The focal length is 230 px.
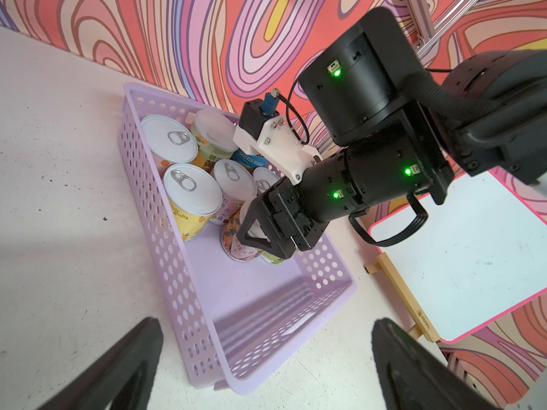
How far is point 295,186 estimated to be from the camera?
0.786 ft

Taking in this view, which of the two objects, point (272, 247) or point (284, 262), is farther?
point (284, 262)

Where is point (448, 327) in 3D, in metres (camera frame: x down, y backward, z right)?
(0.242, -0.503, 0.370)

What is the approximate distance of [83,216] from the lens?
23.7cm

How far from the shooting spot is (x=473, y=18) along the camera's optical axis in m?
0.635

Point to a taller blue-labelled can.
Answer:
(249, 160)

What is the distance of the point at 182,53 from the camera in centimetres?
45.6

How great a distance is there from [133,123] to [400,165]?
27.3 centimetres

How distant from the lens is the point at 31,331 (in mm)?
172

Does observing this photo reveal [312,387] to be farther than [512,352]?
No

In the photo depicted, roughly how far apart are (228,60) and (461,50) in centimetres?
65.1

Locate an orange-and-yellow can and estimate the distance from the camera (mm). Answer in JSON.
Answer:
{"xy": [238, 248], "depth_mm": 311}

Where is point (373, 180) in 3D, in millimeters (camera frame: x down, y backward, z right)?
(-19, -191, 82)

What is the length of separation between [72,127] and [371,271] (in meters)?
0.632

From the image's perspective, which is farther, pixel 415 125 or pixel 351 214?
pixel 351 214

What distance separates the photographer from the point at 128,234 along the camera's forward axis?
0.257m

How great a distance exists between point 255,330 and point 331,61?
0.284m

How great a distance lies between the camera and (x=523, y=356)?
0.564 m

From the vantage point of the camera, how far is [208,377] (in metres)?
0.192
